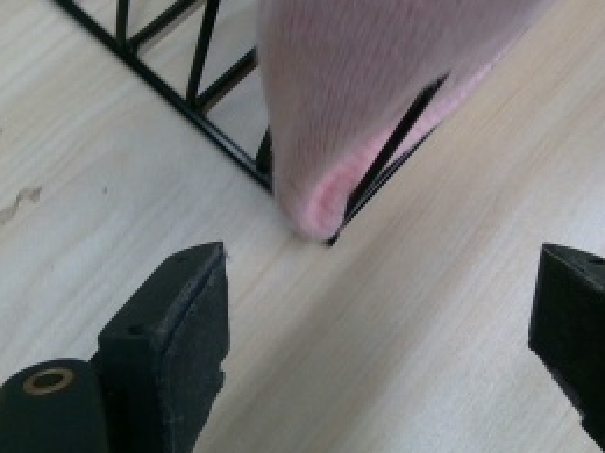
In camera coordinates, the spot at pixel (x=561, y=370) has a depth of 8.9 centimeters.
The spot at pixel (x=406, y=49) appears at a camera distance of 8.2 centimeters.
From where the picture was taken, the spot at pixel (x=61, y=191) is about 17.0 centimeters away.
In this image, the depth of the spot at pixel (x=292, y=126) is roughly 11.3 centimeters.
Judging by eye, the spot at pixel (x=229, y=430) is 15.2 centimeters from the camera.
Of the spot at pixel (x=443, y=42) and the spot at pixel (x=24, y=133), the one sitting further away is the spot at pixel (x=24, y=133).
